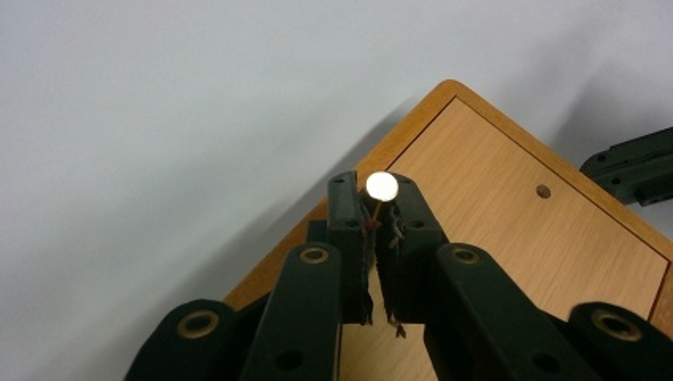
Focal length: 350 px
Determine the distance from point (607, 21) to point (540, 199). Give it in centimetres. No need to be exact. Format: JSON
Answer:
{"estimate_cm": 23}
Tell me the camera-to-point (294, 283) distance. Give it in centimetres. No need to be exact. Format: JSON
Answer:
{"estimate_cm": 6}
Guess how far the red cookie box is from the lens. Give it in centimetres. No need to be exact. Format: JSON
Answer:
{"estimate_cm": null}
